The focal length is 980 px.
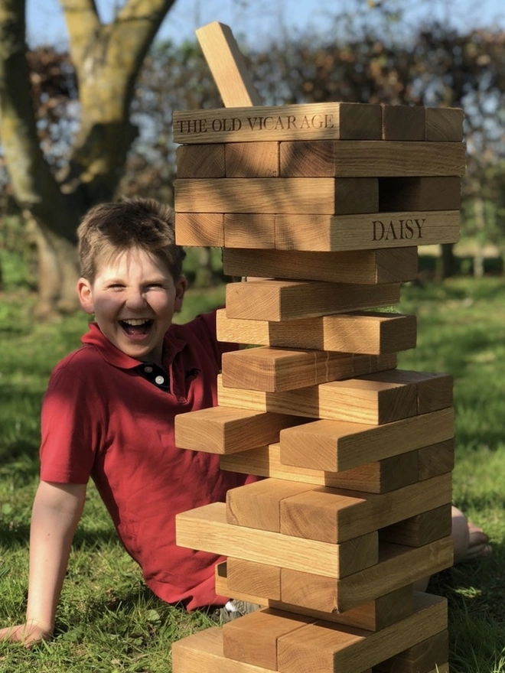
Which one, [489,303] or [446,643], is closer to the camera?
[446,643]

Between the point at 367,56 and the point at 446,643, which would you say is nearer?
the point at 446,643

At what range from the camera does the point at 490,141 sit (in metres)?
12.1

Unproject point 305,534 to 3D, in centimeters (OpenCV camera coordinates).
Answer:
(12, 45, 225)

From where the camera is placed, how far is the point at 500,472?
14.9ft

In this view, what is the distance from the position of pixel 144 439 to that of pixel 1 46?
18.2 feet

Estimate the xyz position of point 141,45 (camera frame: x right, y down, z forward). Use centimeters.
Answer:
(-97, -255, 859)

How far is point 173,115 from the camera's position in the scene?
2.41 m

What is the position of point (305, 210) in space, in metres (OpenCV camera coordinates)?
(0.12, -0.28, 2.19)

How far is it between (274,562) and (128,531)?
2.71ft

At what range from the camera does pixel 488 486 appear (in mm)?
4383

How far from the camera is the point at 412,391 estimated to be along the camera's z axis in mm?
2377

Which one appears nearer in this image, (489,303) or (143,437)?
(143,437)

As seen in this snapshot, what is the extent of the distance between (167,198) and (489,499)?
26.8 ft

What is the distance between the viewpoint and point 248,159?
7.48 ft

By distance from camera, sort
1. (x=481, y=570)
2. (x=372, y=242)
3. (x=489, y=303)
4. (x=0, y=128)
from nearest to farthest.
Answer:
1. (x=372, y=242)
2. (x=481, y=570)
3. (x=0, y=128)
4. (x=489, y=303)

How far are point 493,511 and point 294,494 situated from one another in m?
2.03

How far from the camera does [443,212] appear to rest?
8.00ft

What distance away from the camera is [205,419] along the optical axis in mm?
2354

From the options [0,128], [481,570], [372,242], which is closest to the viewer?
[372,242]

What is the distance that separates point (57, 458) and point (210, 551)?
631 mm

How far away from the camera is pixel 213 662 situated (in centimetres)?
248

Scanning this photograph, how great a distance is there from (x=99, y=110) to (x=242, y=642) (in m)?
7.24
